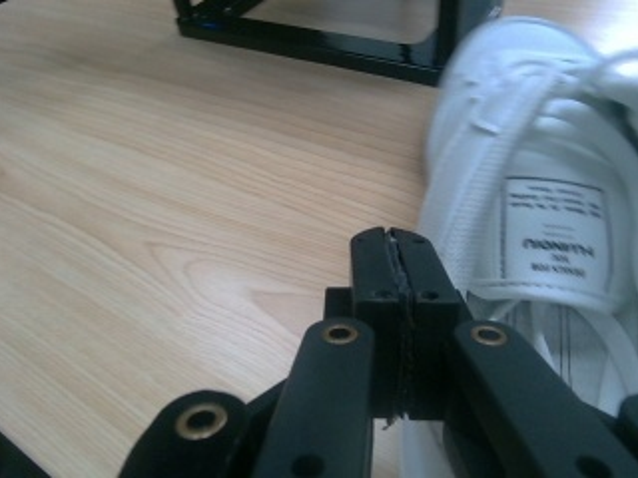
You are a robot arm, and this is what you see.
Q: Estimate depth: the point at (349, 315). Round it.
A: 9 centimeters
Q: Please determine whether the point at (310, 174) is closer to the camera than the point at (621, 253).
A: no
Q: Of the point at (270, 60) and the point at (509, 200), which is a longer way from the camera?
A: the point at (270, 60)
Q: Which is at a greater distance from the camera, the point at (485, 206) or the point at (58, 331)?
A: the point at (58, 331)
